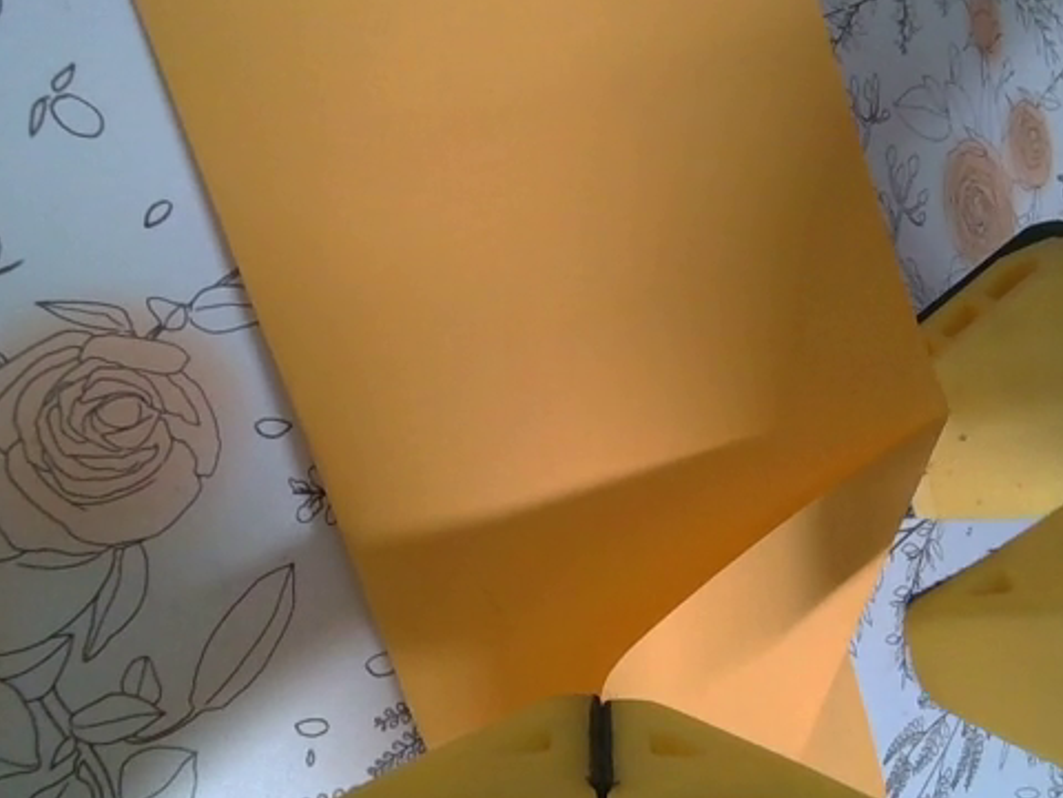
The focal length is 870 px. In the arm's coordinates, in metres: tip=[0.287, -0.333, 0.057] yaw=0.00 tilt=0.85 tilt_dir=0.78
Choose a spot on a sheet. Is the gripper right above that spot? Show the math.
Sheet: at (532, 273)
Going straight down, the gripper lands at: (430, 691)
Error right in the picture ≈ 0.013 m
Error up in the picture ≈ 0.062 m
Picture right, in the arm's axes = (cos(yaw), sin(yaw)) = (cos(0.00), sin(0.00)) = (1.000, 0.000)
Picture up, in the arm's axes = (-sin(yaw), cos(yaw)) = (0.000, 1.000)
Move = error right · picture right + error up · picture up = 0.013 · (1.000, 0.000) + 0.062 · (0.000, 1.000) = (0.013, 0.062) m
New position = tip + move = (0.287, -0.333) + (0.013, 0.062) = (0.300, -0.271) m
Length of the move = √(0.013² + 0.062²) = 0.063 m
Lined up (within 0.02 m)? 0.063 ≥ 0.02, so no
